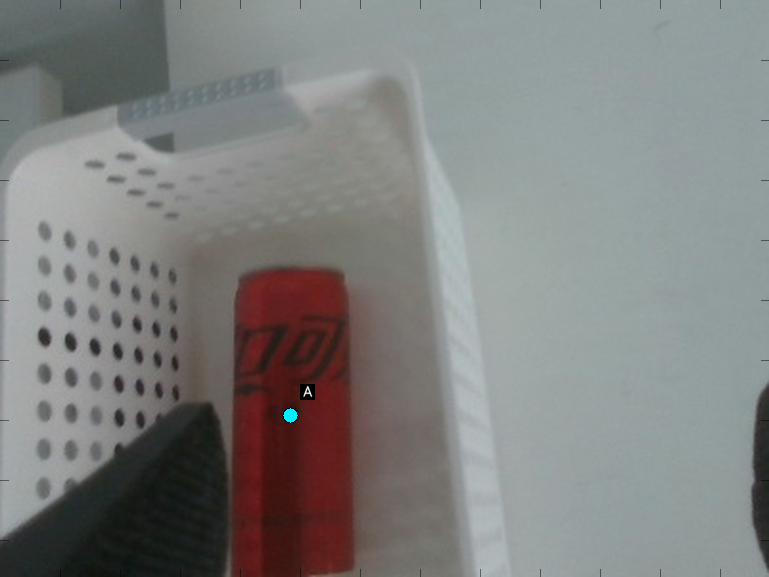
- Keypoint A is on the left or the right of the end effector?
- left
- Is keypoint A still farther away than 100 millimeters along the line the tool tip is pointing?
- yes
